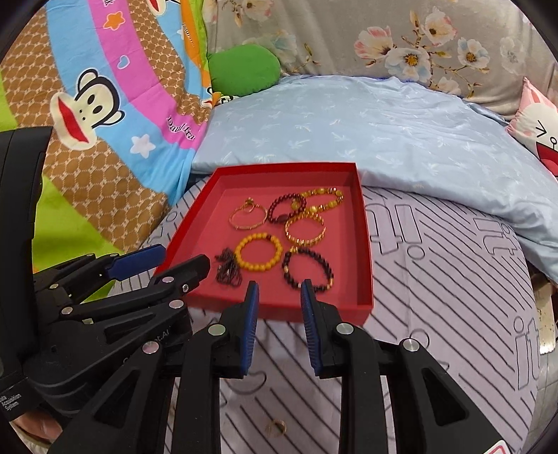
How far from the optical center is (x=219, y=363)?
0.063m

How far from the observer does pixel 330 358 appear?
6.5 cm

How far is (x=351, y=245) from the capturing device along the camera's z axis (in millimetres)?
274

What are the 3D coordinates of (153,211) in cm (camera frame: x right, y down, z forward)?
(-24.2, -3.2, 37.6)

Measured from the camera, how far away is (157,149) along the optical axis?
1.419 feet

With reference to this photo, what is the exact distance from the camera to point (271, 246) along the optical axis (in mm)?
293

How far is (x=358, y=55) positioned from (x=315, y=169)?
0.825 meters

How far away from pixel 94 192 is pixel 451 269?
0.604 m

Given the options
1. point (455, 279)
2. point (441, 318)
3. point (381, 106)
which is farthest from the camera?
point (381, 106)

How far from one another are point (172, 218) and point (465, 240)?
1.613 feet

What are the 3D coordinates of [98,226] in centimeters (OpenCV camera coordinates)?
(-34.5, -0.4, 31.8)

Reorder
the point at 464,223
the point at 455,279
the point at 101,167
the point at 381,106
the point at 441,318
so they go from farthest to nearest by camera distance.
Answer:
the point at 381,106, the point at 101,167, the point at 464,223, the point at 455,279, the point at 441,318

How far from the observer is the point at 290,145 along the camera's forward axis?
1.361ft

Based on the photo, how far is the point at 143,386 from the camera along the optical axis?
1.71 inches

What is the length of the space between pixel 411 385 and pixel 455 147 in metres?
0.540

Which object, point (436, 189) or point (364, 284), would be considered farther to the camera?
point (436, 189)

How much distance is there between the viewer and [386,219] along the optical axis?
0.294m

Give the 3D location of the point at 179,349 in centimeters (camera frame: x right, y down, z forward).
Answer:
(-3.8, 4.6, 6.8)

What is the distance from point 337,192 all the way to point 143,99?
1.715 ft

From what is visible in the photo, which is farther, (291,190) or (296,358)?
(291,190)

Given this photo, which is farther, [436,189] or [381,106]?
[381,106]

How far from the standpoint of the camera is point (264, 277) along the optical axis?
0.858ft

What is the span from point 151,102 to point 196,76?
261mm
